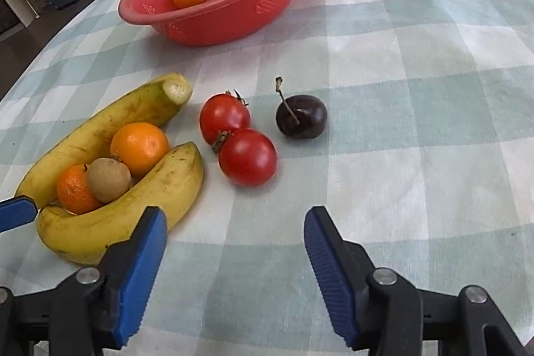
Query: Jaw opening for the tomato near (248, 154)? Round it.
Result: 3 cm
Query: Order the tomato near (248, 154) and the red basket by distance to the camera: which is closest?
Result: The tomato
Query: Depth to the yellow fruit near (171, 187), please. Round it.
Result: 17 cm
